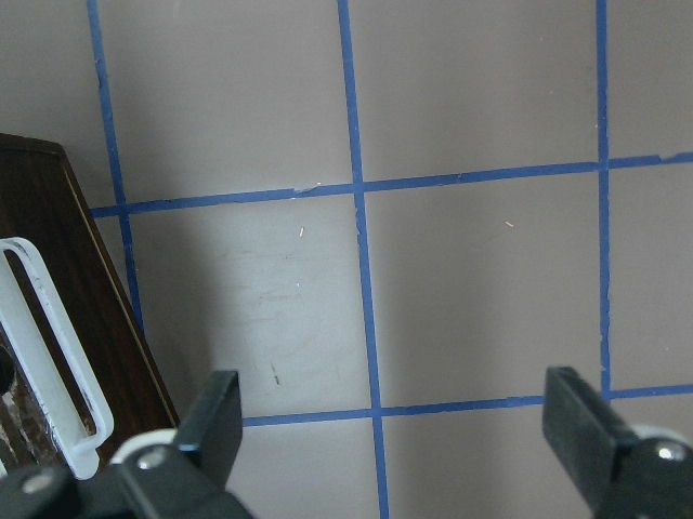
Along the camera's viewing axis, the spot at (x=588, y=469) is 0.12 m out.
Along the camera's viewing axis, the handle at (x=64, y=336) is 0.35 m out.
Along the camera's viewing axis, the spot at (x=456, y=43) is 0.47 m out.
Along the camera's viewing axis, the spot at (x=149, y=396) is 0.49 m out.
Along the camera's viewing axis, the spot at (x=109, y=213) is 0.50 m out.
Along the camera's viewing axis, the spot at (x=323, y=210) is 0.50 m out.
